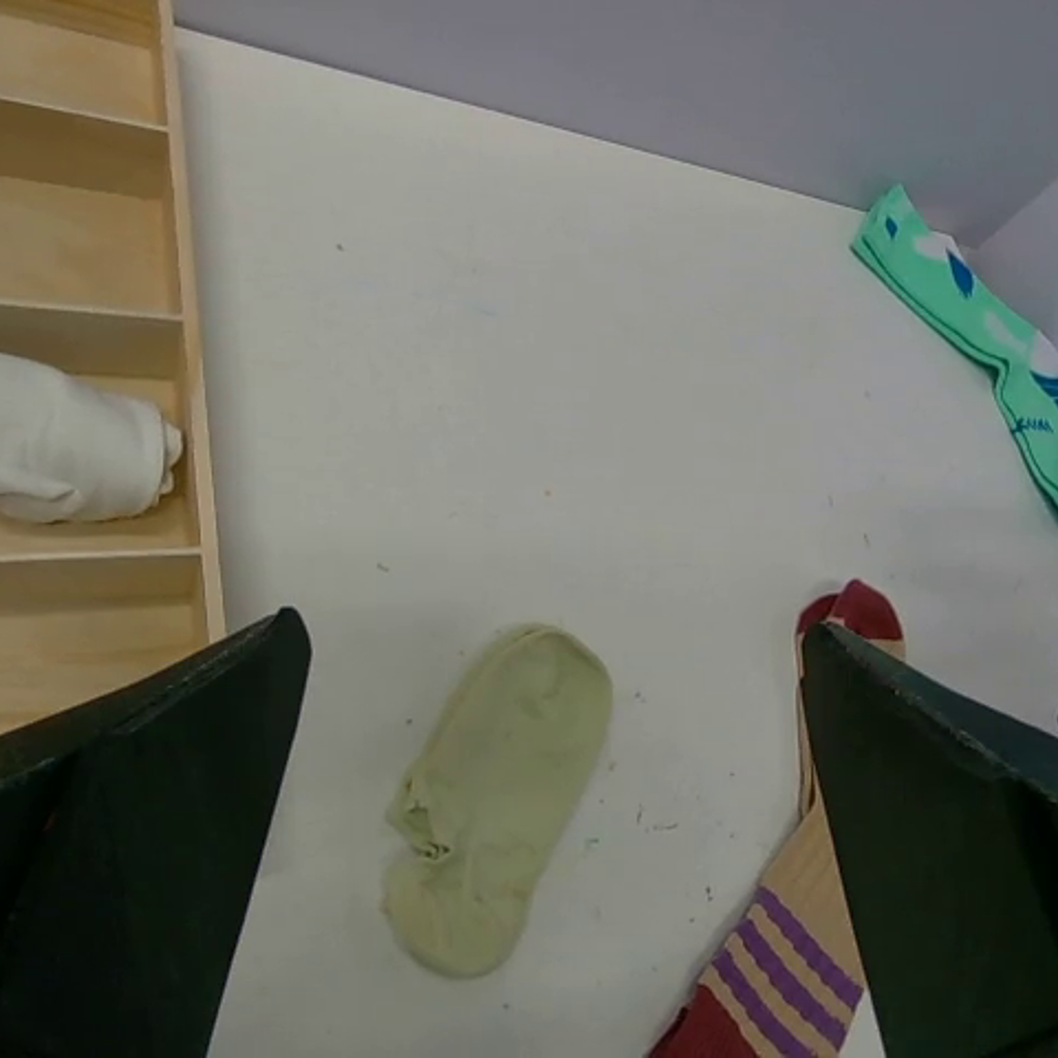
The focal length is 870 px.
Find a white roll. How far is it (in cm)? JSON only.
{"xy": [38, 441], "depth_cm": 32.1}
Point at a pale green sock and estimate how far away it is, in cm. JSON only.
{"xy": [483, 805], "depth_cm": 38.2}
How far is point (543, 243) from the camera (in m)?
0.563
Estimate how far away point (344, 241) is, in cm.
48.8
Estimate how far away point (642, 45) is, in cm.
57.3
